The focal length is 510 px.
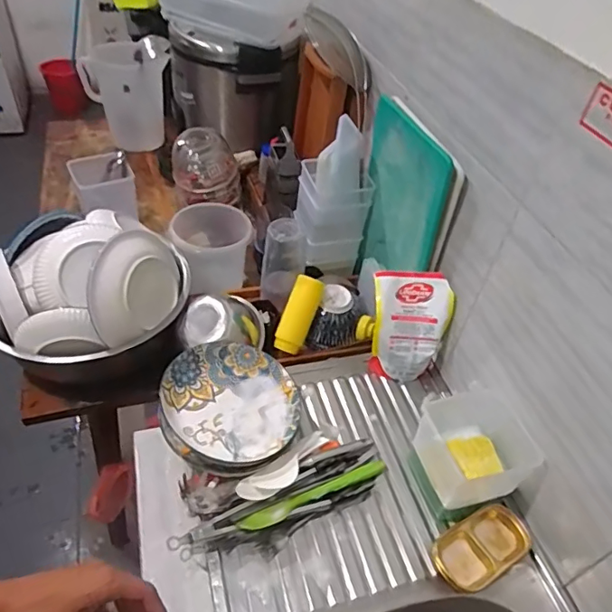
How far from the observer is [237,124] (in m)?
1.542

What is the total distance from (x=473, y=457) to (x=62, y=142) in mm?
1434

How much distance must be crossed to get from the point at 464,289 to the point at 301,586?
1.751ft

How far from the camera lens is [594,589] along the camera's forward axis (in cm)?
70.9

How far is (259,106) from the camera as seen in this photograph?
1471 mm

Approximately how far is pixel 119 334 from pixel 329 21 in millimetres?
763

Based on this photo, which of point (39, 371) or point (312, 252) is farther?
point (312, 252)

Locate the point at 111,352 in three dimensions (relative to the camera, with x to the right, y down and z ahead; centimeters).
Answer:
(-32.8, 7.8, 86.1)

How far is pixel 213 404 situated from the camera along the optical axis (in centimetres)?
82.8

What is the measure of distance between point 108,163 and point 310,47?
54.7 centimetres

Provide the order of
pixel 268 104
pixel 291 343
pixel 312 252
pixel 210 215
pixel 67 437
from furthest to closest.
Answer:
1. pixel 67 437
2. pixel 268 104
3. pixel 210 215
4. pixel 312 252
5. pixel 291 343

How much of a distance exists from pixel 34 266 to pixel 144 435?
363 mm

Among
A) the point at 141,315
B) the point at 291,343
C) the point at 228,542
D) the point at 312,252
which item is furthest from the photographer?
the point at 312,252

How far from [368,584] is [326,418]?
0.914 feet

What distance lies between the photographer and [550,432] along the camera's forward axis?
78.0cm

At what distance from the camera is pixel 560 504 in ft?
2.529

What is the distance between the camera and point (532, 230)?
0.742 metres

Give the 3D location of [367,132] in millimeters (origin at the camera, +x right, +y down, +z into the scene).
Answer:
(141, -399, 1187)

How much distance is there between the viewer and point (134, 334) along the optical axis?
88.7 centimetres

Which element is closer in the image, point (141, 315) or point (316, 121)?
point (141, 315)

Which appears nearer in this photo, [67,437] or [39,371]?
[39,371]

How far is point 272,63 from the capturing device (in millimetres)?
1330

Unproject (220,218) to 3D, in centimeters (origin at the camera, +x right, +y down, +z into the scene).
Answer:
(-22.5, -23.0, 134.5)
